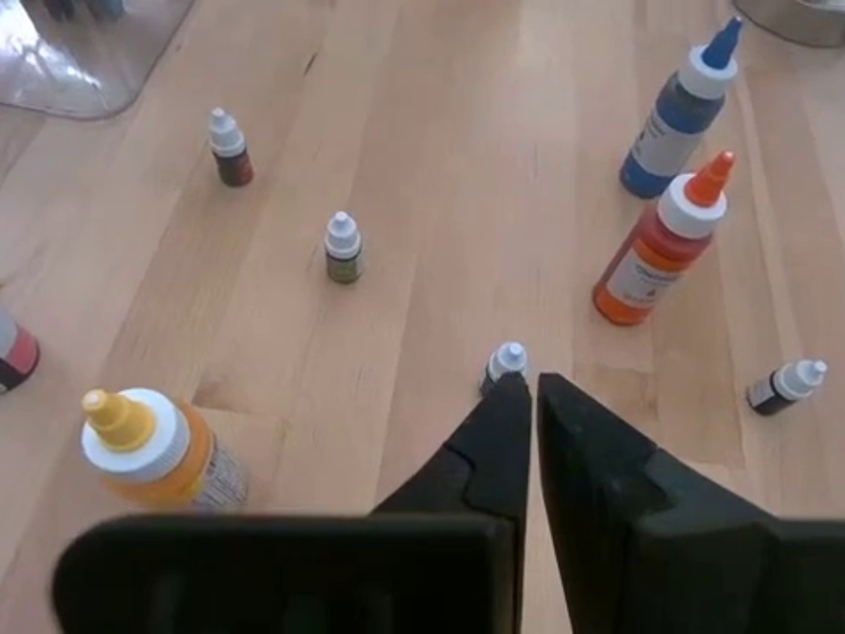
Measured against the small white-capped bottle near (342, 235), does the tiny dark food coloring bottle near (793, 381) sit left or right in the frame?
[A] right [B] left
A

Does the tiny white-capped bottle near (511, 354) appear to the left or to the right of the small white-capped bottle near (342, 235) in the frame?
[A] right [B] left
A

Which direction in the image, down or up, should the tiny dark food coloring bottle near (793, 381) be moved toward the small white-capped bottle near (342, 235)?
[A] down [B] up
B

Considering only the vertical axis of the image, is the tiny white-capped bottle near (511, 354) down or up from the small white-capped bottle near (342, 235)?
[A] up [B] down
B

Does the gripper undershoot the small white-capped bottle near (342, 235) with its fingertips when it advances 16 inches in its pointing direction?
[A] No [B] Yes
A

